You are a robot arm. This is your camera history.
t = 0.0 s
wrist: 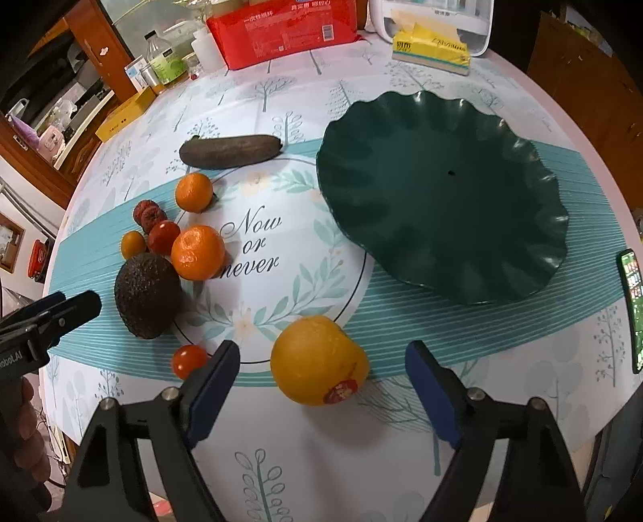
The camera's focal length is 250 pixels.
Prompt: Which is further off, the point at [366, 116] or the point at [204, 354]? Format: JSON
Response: {"estimate": "point at [366, 116]"}

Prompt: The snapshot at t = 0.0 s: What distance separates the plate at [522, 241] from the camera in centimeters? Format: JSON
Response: {"estimate_cm": 15.1}

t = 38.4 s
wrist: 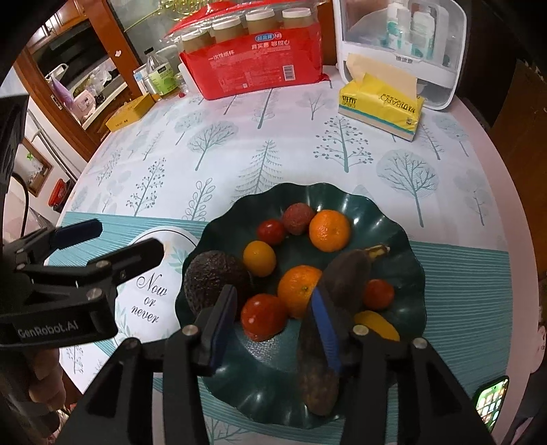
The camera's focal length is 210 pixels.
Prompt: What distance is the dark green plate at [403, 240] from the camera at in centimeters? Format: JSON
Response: {"estimate_cm": 17.3}

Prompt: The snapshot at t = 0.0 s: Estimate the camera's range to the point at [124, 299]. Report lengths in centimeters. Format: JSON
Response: {"estimate_cm": 13.7}

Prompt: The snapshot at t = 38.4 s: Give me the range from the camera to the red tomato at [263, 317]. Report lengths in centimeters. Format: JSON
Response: {"estimate_cm": 14.2}

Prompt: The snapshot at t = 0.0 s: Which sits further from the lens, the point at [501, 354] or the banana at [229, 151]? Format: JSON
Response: {"estimate": "banana at [229, 151]"}

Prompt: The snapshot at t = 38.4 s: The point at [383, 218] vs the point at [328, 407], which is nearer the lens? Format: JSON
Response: {"estimate": "point at [328, 407]"}

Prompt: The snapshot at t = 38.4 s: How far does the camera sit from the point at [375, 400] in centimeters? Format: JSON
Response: {"estimate_cm": 4.2}

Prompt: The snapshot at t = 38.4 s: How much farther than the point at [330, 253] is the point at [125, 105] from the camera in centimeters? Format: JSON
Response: {"estimate_cm": 29.0}

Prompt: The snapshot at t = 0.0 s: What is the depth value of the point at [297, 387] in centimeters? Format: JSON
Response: {"estimate_cm": 11.4}

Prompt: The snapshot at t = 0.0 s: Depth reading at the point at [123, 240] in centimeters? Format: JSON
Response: {"estimate_cm": 18.9}

